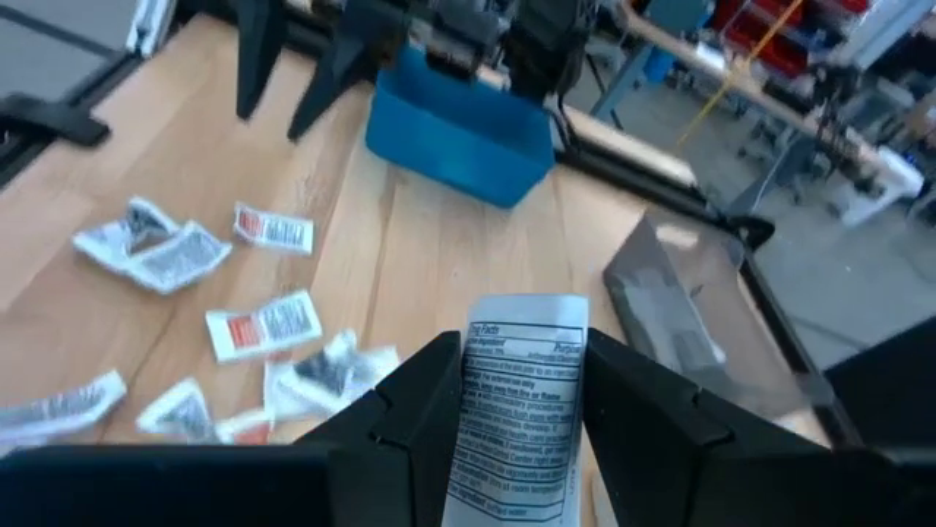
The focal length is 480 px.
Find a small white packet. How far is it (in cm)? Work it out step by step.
Position in the image: (268, 229)
Endpoints: (236, 220), (311, 239)
Apparent size = √((311 - 236)² + (239 - 220)²) = 77 px
Physical size ≈ 5.3 cm
Distance = focal length · physical size / apparent size = 480 · 5.3 / 77 = 33.0 cm
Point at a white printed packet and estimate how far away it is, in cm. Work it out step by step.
Position in the image: (66, 412)
Endpoints: (56, 396), (69, 432)
Apparent size = √((69 - 56)² + (432 - 396)²) = 38 px
Physical size ≈ 1.8 cm
Distance = focal length · physical size / apparent size = 480 · 1.8 / 38 = 22.7 cm
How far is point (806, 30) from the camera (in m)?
3.875
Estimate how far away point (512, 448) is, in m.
0.090
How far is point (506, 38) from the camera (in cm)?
53.7
